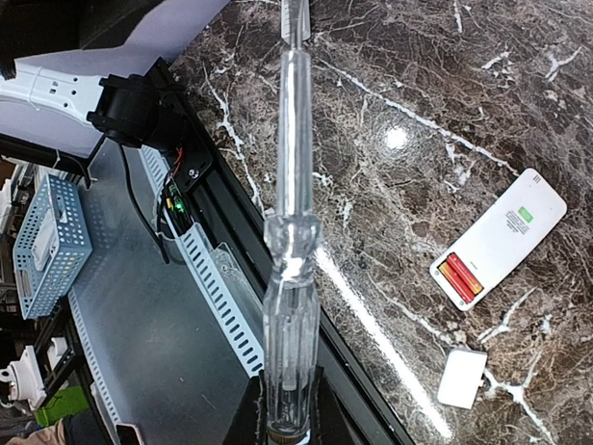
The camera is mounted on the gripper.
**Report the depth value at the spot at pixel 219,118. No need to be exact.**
The spot at pixel 219,118 sits about 44 centimeters away.

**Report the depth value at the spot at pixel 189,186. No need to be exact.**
The spot at pixel 189,186 sits about 44 centimeters away.

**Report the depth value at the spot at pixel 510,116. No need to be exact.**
The spot at pixel 510,116 sits about 27 centimeters away.

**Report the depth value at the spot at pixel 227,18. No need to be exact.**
The spot at pixel 227,18 sits about 48 centimeters away.

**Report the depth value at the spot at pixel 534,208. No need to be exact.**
The spot at pixel 534,208 sits about 24 centimeters away.

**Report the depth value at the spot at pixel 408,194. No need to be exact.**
The spot at pixel 408,194 sits about 31 centimeters away.

